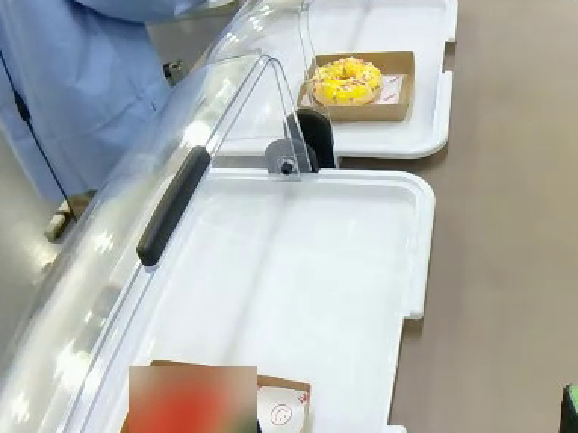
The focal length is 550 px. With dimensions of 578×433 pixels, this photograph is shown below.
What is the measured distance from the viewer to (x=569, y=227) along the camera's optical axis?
533 millimetres

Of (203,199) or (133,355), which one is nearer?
(133,355)

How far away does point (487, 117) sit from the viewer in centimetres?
69.3

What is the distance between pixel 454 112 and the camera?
0.704 meters

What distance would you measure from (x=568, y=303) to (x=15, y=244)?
2003 millimetres

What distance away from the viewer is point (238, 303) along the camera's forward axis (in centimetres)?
49.1

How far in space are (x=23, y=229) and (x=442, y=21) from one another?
176.7cm

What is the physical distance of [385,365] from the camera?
43.0cm

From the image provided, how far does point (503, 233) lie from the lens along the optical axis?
0.536 meters

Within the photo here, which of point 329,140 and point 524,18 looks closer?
point 329,140

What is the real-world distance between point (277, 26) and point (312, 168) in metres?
0.159

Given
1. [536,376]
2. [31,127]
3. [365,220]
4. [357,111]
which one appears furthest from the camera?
[31,127]

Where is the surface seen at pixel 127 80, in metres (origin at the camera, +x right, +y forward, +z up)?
(-0.248, 0.802, 0.207)

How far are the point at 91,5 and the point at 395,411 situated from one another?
655mm

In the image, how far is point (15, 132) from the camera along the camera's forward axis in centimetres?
84.1

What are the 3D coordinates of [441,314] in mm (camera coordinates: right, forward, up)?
(135, 471, -87)

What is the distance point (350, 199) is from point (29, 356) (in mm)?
366

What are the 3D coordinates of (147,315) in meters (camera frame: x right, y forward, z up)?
(-0.132, 0.493, -0.090)

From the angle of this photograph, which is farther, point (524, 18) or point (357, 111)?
point (524, 18)

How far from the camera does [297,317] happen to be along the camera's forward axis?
0.474 metres

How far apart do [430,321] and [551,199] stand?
22.9 centimetres

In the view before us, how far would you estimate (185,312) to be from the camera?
491 mm

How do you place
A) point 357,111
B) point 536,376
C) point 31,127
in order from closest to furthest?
point 536,376, point 357,111, point 31,127
